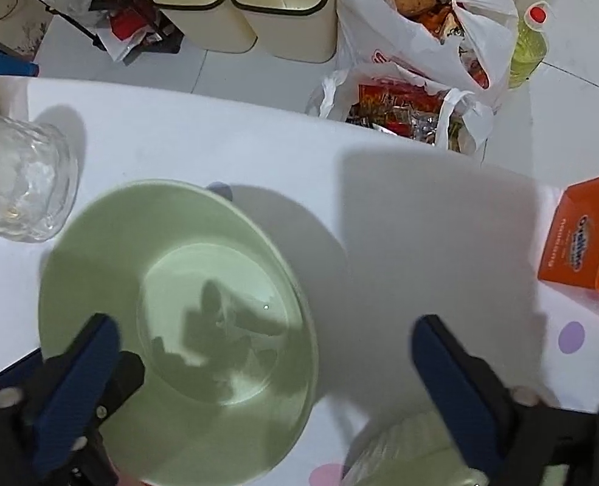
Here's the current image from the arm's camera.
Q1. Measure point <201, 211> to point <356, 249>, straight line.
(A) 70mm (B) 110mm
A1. (A) 70mm

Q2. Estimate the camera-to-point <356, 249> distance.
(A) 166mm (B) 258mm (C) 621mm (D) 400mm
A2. (A) 166mm

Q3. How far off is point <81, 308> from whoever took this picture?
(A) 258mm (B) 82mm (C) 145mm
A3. (C) 145mm

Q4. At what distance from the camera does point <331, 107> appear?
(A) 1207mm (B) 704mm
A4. (B) 704mm

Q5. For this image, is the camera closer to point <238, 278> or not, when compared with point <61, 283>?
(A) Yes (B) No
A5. (B) No

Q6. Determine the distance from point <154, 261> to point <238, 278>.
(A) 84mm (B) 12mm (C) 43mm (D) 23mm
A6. (C) 43mm

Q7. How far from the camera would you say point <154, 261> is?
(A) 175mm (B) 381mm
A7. (A) 175mm

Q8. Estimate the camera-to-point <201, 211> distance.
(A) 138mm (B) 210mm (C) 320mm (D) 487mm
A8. (A) 138mm

